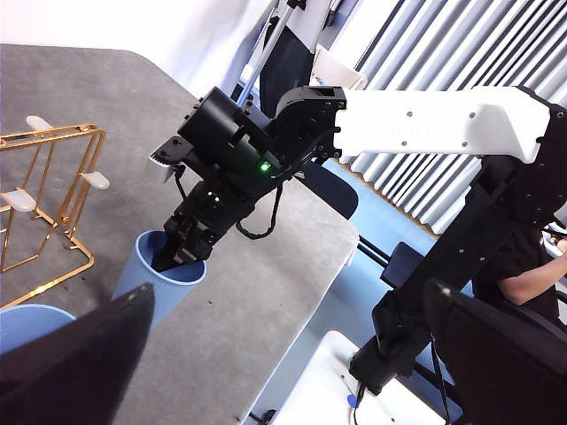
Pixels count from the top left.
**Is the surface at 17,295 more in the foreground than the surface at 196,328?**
Yep.

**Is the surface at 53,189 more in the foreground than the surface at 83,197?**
Nope.

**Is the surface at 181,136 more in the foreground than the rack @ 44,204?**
Yep.

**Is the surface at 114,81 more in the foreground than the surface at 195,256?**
Nope.

